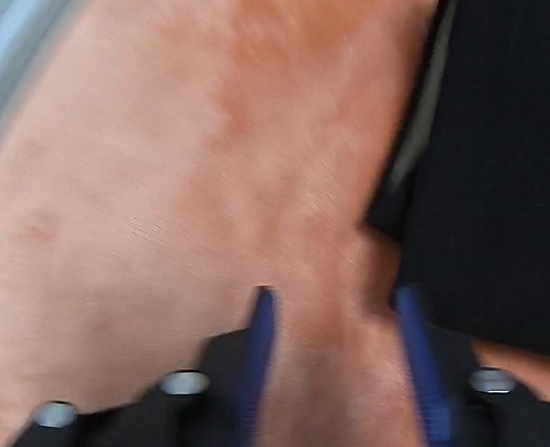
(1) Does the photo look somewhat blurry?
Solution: Yes, it does.
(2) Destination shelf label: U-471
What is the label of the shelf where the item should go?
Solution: The destination shelf label is U-471.
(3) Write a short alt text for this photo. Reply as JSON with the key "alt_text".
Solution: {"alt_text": "A robot gripper over a mottled orange-pink surface, with a black object at the right"}
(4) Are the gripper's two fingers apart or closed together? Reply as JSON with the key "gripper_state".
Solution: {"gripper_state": "apart"}
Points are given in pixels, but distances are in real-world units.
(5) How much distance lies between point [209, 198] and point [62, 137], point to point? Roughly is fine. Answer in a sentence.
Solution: The estimated distance from point [62, 137] to point [209, 198] is 82 mm.
